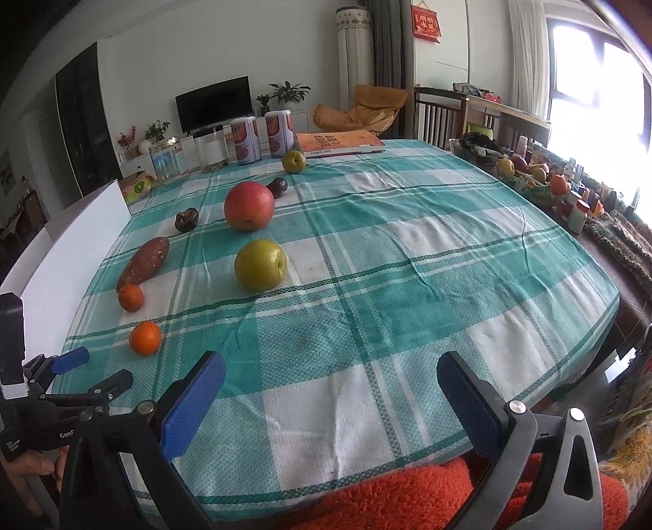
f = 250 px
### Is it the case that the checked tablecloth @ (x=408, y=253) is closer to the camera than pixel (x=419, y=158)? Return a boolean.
true

